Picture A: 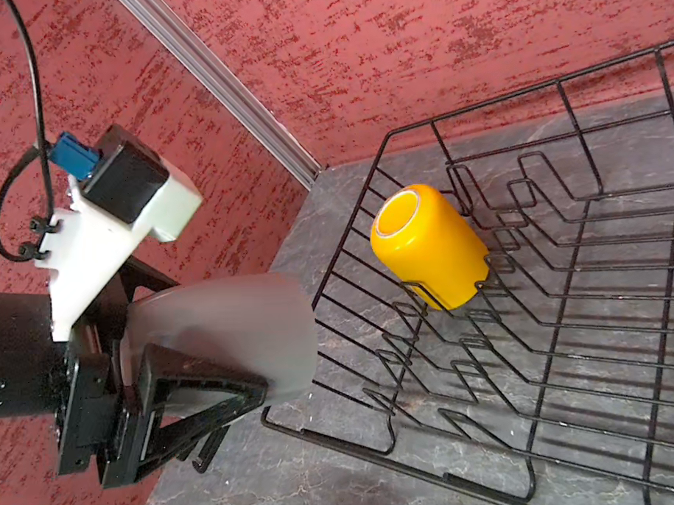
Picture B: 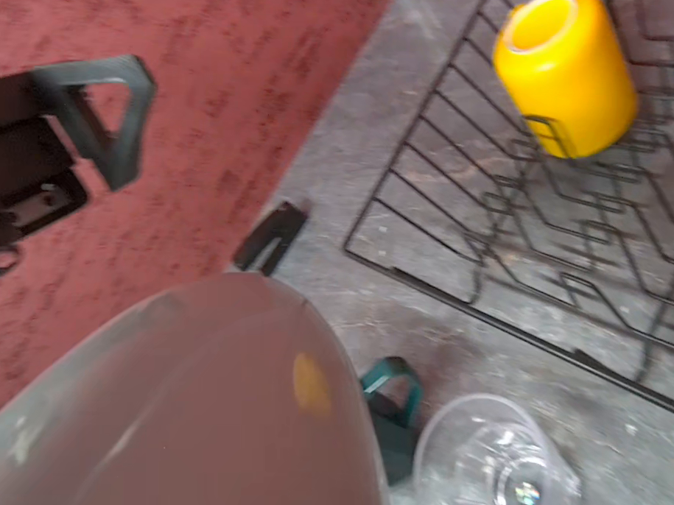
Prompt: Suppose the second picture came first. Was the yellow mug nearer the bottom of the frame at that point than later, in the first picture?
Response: No

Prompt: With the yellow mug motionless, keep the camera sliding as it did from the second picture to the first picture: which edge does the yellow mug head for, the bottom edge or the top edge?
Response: The bottom edge

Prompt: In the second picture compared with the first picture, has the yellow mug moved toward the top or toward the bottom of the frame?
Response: Toward the top

